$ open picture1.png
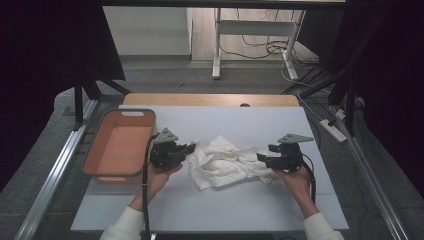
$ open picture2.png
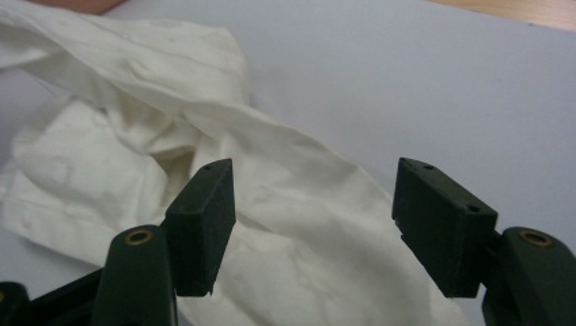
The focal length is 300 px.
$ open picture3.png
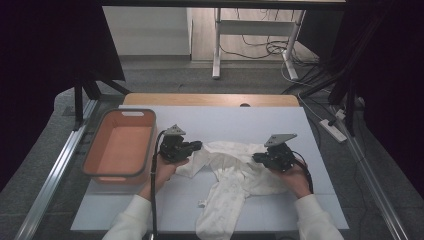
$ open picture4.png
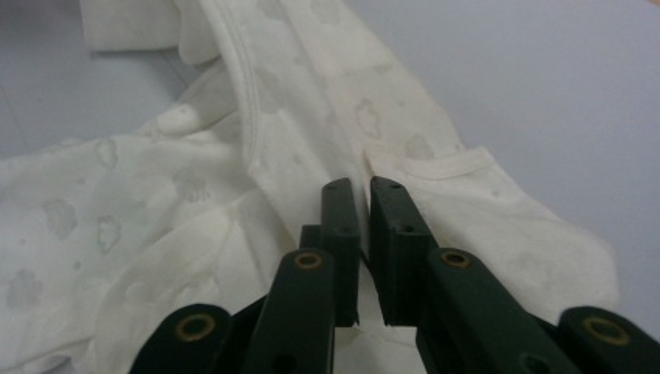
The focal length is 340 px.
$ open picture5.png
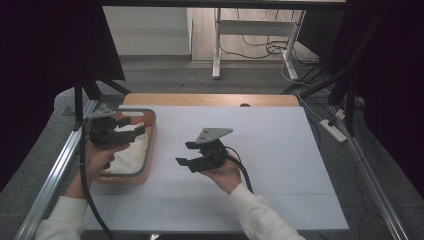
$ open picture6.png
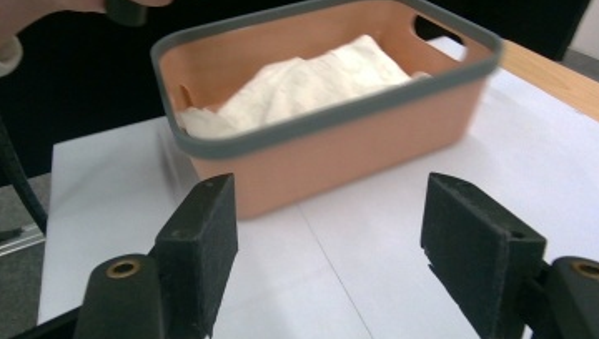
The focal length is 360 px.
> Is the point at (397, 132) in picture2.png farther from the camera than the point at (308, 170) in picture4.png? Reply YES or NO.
YES
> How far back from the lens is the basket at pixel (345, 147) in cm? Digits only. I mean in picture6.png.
27.4
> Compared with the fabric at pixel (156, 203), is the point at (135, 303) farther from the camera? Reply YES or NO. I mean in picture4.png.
NO
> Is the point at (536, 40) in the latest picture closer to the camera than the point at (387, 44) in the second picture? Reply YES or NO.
NO
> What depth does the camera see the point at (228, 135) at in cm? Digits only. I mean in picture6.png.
32.2
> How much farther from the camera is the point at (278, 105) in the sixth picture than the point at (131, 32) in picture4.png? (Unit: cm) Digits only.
12.4
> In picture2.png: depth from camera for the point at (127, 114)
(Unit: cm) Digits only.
17.2
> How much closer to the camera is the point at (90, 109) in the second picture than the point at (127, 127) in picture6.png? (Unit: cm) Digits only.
21.2
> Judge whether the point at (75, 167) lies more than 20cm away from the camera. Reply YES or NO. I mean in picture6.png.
YES
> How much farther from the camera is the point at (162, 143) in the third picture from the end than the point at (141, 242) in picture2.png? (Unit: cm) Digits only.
9.2
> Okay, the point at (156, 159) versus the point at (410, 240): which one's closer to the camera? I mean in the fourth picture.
point at (410, 240)
